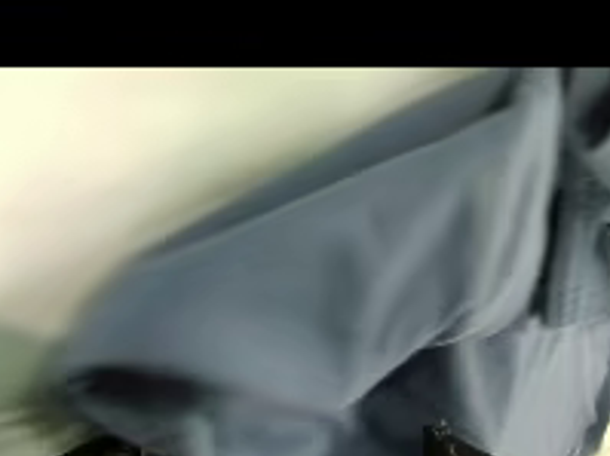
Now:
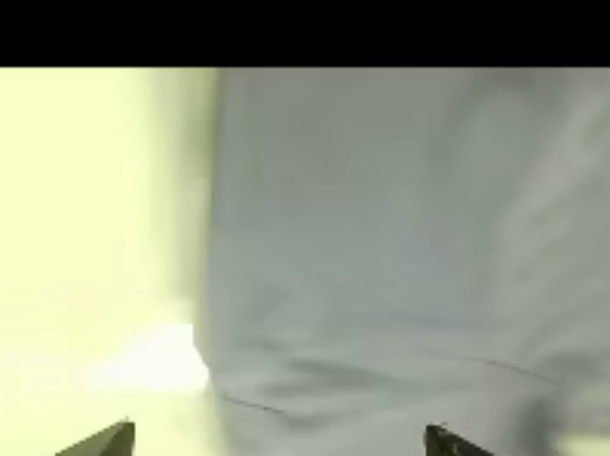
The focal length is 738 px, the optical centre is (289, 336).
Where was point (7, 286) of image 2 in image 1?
out of view
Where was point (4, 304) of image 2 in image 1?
out of view
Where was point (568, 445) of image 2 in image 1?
out of view
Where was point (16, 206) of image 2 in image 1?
out of view
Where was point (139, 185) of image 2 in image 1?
out of view
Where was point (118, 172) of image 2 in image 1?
out of view
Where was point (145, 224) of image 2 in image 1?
out of view
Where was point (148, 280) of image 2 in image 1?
out of view
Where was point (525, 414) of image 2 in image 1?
out of view
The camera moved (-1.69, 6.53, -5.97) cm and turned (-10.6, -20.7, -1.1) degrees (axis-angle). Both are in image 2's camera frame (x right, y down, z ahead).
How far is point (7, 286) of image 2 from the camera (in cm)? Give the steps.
In image 1: out of view, so can't triangulate
Estimated depth ≈ 21.6 cm
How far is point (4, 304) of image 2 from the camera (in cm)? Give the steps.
In image 1: out of view, so can't triangulate
Estimated depth ≈ 21.9 cm
